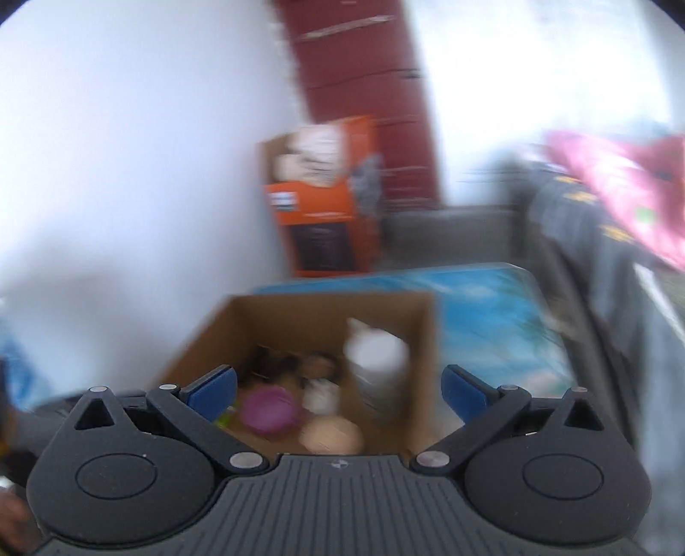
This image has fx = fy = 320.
Depth estimate for the box at <403, 421>, please. Reply in plain English.
=> I'd estimate 365mm.
ok so the spot at pixel <88, 174> and the spot at pixel <396, 111>, which one is further away from the camera in this shot
Reply in plain English.
=> Probably the spot at pixel <396, 111>.
Now find how far the spot at pixel <88, 174> is from the box at <403, 421>. Reply in plain English.
=> Best guess: 1011mm.
What's the distance from my viewpoint to the spot at pixel <472, 246>? Reply in plain English.
=> 1543mm or so.
